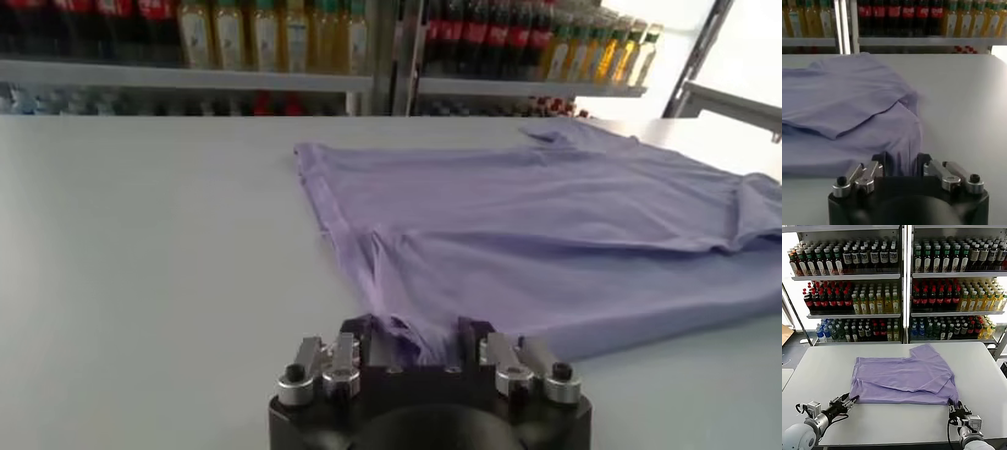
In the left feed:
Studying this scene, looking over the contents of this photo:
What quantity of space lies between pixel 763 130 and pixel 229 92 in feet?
4.665

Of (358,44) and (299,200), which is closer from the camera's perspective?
(299,200)

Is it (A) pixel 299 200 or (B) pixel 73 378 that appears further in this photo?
(A) pixel 299 200

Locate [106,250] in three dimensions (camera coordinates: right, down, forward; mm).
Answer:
(-180, 13, 253)

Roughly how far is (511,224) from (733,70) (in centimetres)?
289.9

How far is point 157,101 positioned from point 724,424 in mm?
1250

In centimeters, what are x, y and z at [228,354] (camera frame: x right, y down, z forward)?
(-8.2, 6.2, 20.3)

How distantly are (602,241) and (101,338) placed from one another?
33.8 cm

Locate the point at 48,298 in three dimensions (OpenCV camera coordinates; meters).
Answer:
(-0.186, 0.036, 0.217)

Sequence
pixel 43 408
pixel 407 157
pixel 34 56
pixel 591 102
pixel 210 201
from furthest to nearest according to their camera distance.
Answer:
1. pixel 591 102
2. pixel 34 56
3. pixel 407 157
4. pixel 210 201
5. pixel 43 408

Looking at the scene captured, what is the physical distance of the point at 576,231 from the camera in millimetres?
337

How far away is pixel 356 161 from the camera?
15.95 inches

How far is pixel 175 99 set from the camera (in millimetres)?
1085

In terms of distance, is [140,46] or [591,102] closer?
[140,46]

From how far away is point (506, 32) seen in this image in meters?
1.090

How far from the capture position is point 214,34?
2.851 ft

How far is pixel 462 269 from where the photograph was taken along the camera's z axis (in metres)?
0.279

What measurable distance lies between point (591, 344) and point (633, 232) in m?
0.157

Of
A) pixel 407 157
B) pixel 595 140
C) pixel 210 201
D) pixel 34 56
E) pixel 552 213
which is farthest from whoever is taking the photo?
pixel 34 56

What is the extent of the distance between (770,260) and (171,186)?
0.499 metres

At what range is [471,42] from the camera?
1.076 m

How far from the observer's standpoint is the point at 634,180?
0.447 meters

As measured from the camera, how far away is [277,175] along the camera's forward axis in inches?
14.36
